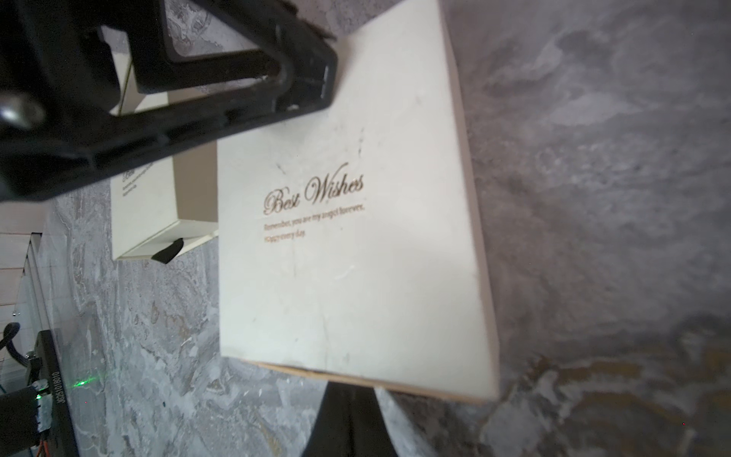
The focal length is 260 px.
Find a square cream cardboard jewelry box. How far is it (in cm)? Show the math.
Location: (356, 256)
Edges: (351, 34), (360, 384)
Apparent size = sqrt((360 - 351)**2 + (384 - 34)**2) = 350 px
True size ~ 9.8 cm
Depth = focal length * true size / apparent size = 260 * 9.8 / 350 = 7.3 cm
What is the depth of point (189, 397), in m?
0.17
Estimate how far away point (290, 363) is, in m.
0.08
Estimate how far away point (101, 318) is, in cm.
25.8
